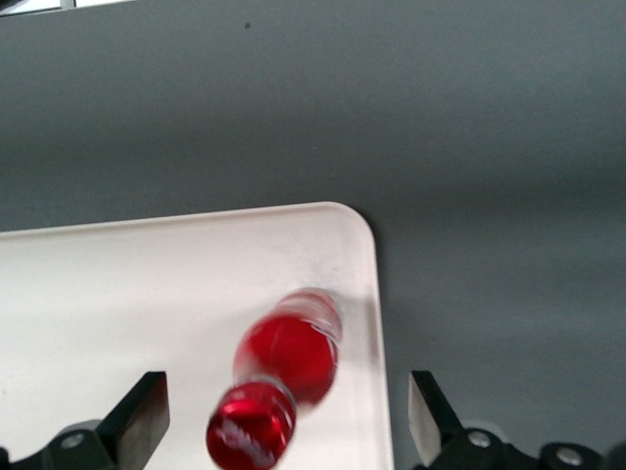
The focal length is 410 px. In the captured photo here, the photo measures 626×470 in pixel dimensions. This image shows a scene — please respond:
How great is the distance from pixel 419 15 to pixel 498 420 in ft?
1.004

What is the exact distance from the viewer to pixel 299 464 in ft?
1.000

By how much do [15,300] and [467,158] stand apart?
0.366 meters

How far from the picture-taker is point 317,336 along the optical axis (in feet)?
0.677

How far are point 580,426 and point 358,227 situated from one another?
8.53 inches

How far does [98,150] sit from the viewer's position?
317mm

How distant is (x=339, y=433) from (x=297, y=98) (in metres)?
0.254

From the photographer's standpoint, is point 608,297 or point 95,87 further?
point 95,87

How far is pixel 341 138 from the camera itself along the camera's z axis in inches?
12.11

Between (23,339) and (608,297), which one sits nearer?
(608,297)

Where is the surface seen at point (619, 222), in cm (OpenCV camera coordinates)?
(22.2, -0.9, 29.6)

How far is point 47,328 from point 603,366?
0.420 metres

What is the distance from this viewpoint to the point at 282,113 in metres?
0.310

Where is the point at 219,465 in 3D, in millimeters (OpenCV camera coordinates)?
(-31, 77, 135)

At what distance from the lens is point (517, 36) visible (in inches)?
11.89

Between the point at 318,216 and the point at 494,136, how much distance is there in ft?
0.468

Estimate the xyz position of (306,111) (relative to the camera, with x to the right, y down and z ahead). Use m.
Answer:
(-0.005, -0.093, 0.309)

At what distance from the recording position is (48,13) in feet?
1.053

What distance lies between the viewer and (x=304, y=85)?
31.0 centimetres

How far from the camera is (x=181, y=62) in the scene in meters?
0.315

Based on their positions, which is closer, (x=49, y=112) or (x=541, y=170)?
(x=541, y=170)
